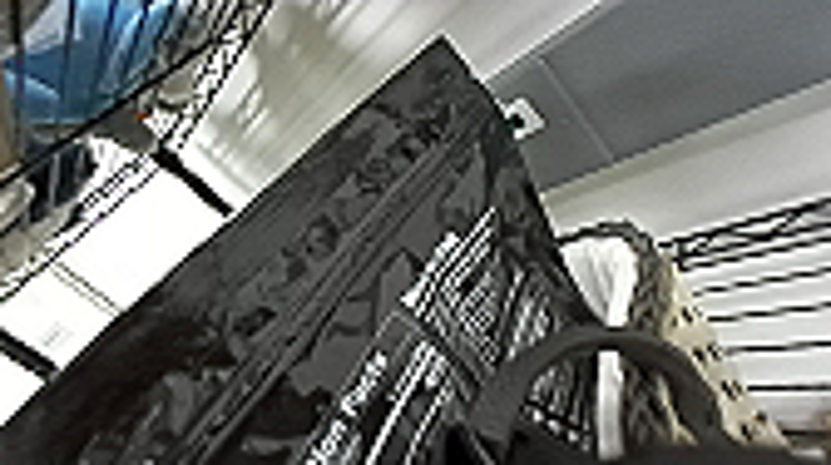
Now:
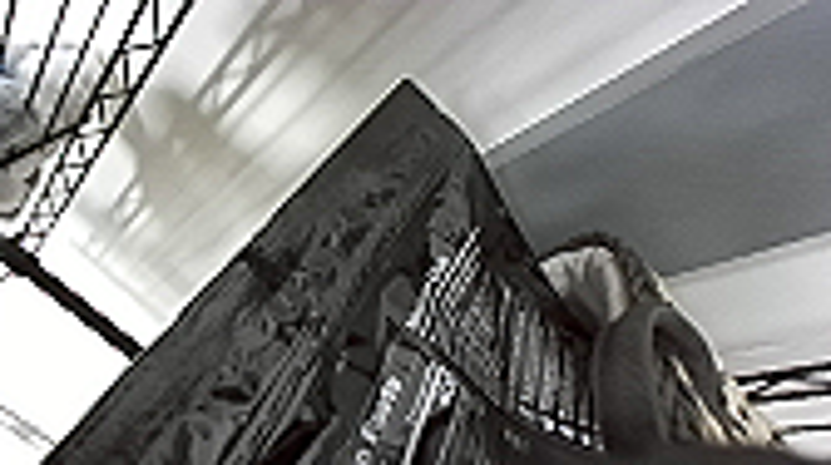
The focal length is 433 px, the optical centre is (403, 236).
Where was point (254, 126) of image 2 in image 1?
[359, 26]
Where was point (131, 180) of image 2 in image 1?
[253, 84]
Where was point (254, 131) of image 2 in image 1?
[359, 30]
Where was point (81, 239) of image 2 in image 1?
[206, 144]
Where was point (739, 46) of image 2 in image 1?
out of view
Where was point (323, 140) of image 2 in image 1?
[417, 36]
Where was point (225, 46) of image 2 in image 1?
out of view
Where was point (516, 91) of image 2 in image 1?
out of view
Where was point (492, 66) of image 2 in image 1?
out of view
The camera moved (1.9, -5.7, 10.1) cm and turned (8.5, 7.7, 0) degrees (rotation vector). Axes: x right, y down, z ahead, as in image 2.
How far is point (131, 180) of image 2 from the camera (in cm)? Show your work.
Same point in image 1: (253, 84)
Lens distortion: small
Without the rotation = (253, 84) rotated by (-8.5, -7.7, 0) degrees = (192, 147)
Shift in x = 192 - 131 = 61 px
Pixels from centre = 192 - 403 = -211 px
Depth = (focal length * move right - pixels from centre * move ahead) / shift = (433 * 1.9 - (-211) * 10.1) / 61 = (822.7 - (-2131.1)) / 61 = 2953.8 / 61 = 48.4 cm
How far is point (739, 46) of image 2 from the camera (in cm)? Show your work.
Same point in image 1: out of view, so can't triangulate
Estimated depth ≈ 18.9 cm
